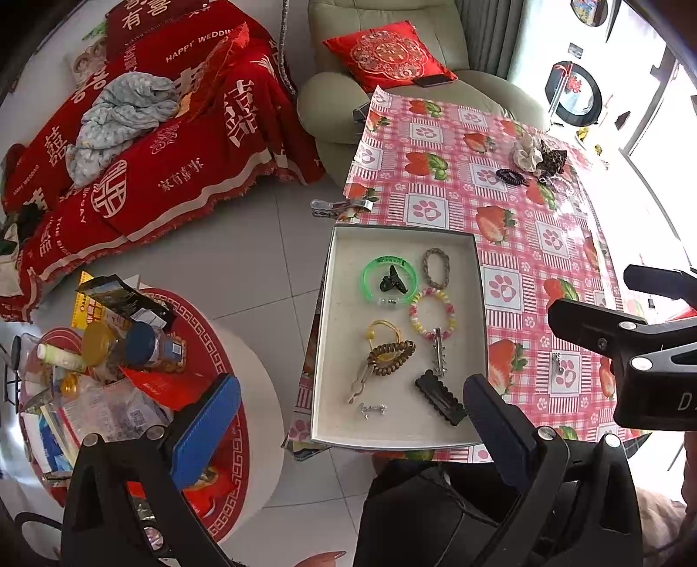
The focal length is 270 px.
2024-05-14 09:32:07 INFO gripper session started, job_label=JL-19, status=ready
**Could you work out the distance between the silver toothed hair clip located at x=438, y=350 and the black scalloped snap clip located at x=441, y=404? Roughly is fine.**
~69 mm

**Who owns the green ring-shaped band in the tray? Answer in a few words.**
Can't tell from the photo.

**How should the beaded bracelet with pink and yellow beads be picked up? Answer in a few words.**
Grip gently, without stretching it.

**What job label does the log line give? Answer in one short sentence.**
The job label is JL-19.

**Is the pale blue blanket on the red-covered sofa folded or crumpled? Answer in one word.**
Crumpled

